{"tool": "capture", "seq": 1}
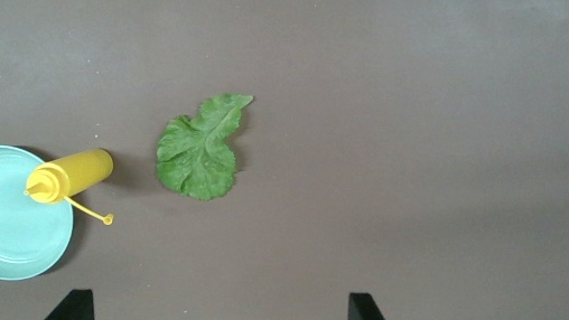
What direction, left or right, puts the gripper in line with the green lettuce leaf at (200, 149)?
left
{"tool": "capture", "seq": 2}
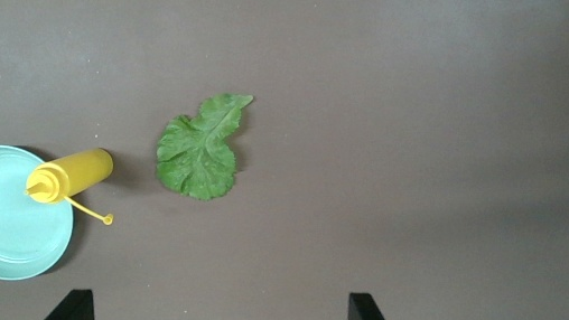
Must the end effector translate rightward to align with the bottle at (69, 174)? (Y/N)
N
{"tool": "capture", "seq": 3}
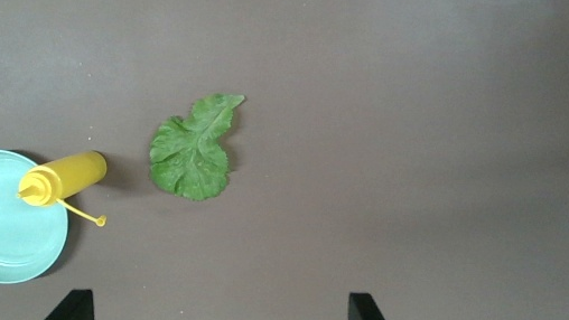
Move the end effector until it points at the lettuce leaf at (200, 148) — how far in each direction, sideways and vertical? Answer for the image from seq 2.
left by 5.7 centimetres, up by 0.5 centimetres
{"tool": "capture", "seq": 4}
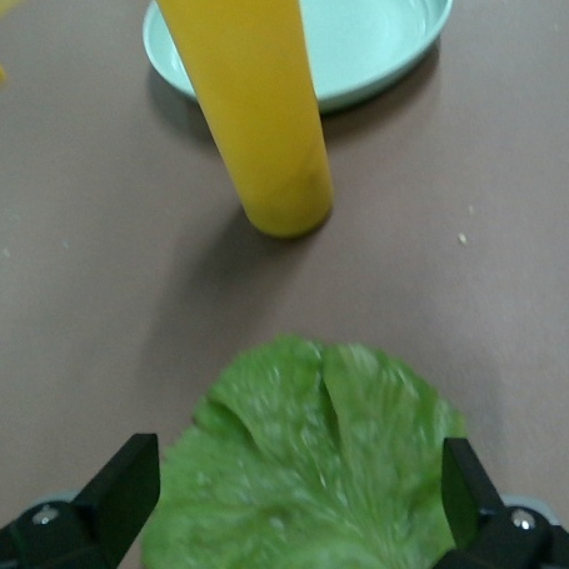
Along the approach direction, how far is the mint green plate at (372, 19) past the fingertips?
17.8 centimetres
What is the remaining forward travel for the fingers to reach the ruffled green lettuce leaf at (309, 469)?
0.7 centimetres
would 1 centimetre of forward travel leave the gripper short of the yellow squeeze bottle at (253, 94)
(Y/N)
Y
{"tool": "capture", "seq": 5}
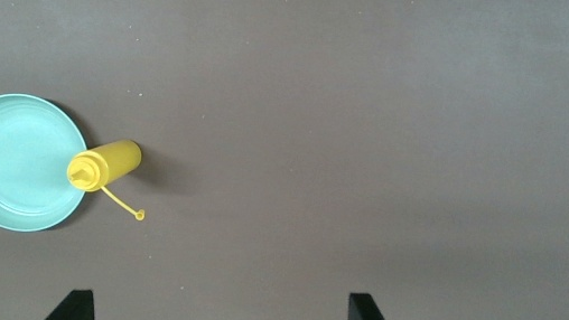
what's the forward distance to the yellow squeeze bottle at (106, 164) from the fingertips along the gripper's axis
33.3 centimetres
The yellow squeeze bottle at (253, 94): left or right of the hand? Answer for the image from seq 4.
left
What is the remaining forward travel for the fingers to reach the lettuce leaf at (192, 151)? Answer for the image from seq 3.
43.8 centimetres
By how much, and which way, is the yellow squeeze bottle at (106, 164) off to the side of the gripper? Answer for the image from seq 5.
left by 15.4 centimetres
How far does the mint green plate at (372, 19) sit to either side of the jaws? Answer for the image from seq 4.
right by 3.6 centimetres
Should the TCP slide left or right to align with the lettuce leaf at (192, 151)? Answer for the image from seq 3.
left
